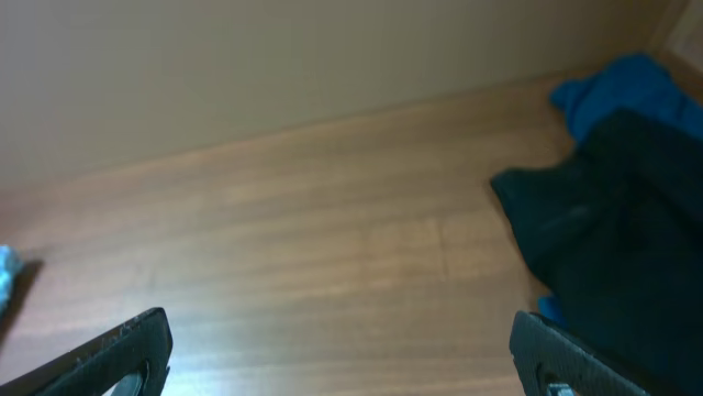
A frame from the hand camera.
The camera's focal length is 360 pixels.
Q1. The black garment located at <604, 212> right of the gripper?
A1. yes

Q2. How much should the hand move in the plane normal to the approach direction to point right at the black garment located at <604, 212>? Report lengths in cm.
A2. 30.1 cm right; 11.9 cm down

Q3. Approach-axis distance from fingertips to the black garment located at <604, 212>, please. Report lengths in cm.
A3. 30.2 cm

